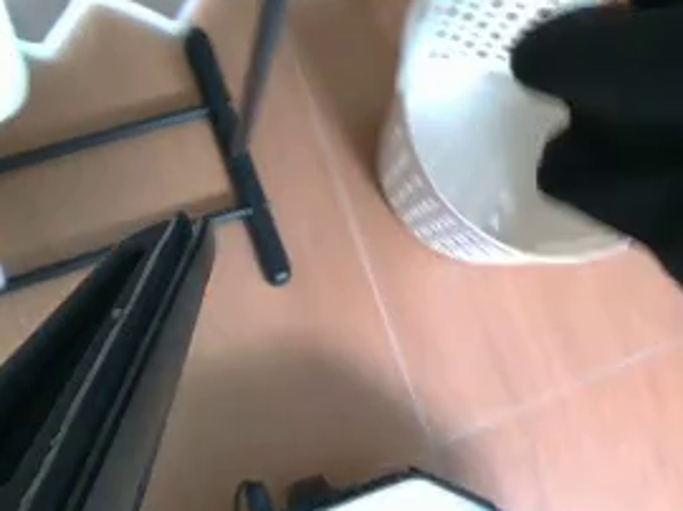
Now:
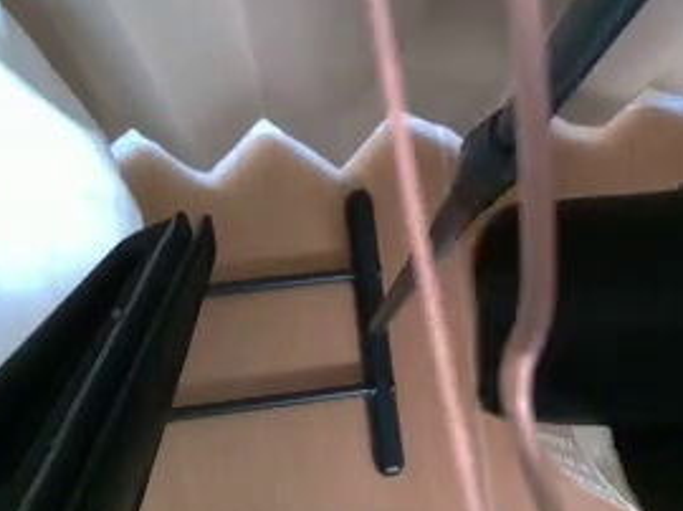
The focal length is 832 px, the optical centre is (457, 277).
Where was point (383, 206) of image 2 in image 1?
[220, 40]
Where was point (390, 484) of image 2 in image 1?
[282, 290]
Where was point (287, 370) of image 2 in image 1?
[162, 207]
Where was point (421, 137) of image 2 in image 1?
out of view
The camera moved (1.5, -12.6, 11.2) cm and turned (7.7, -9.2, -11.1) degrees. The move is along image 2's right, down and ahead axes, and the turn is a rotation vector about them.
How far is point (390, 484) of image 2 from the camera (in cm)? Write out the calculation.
In image 1: (282, 290)
Lens distortion: small
With the camera's turn undone = (282, 290) rotated by (-7.7, 9.2, 11.1) degrees = (407, 380)
Disparity in y = 380 − 484 = -104 px
Pixels from centre = 380 − 277 = 103 px
Depth = (focal length × move down − pixels from centre × move ahead) ÷ disparity = (832 × (-12.6) − 103 × 11.2) ÷ (-104) = (-10483.2 − 1153.6) ÷ (-104) = -11636.8 ÷ (-104) = 111.9 cm
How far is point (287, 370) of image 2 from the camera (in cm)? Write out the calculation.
In image 1: (162, 207)
Lens distortion: small
With the camera's turn undone = (162, 207) rotated by (-7.7, 9.2, 11.1) degrees = (313, 279)
Disparity in y = 279 − 370 = -91 px
Pixels from centre = 279 − 277 = 2 px
Depth = (focal length × move down − pixels from centre × move ahead) ÷ disparity = (832 × (-12.6) − 2 × 11.2) ÷ (-91) = (-10483.2 − 22.4) ÷ (-91) = -10505.6 ÷ (-91) = 115.4 cm
